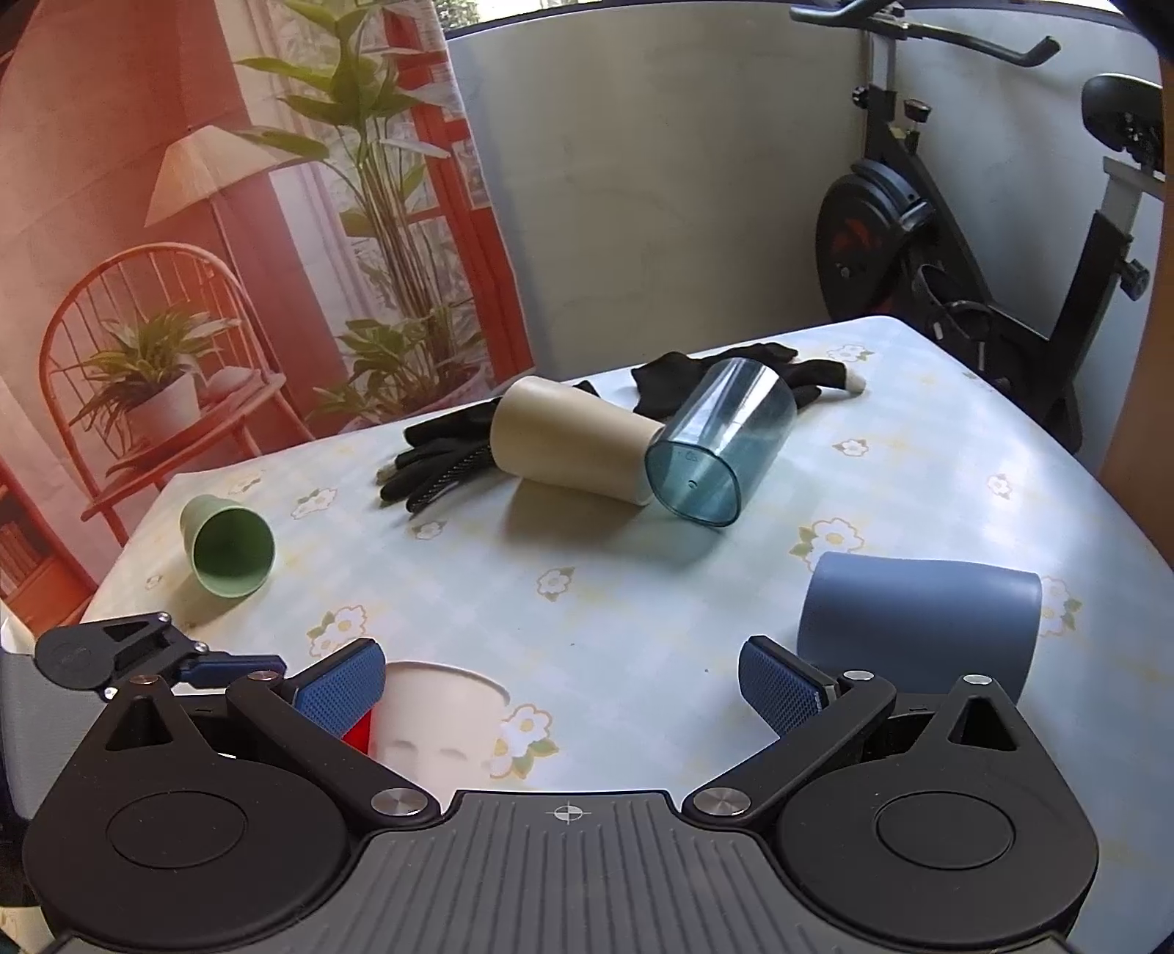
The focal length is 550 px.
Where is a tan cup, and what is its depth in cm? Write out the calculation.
Position in the image: (560, 435)
Endpoints: (565, 487), (588, 393)
Apparent size = √((588 − 565)² + (487 − 393)²) = 97 px
True size ≈ 6.4 cm
Distance = focal length × true size ÷ apparent size = 550 × 6.4 ÷ 97 = 36.3 cm
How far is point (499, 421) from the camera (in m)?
0.354
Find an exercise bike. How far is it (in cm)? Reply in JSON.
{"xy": [890, 243], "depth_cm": 83.3}
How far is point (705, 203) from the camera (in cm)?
118.8
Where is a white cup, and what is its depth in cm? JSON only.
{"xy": [438, 717], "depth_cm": 20.8}
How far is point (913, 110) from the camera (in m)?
0.620
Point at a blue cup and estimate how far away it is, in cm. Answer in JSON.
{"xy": [711, 455], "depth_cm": 28.5}
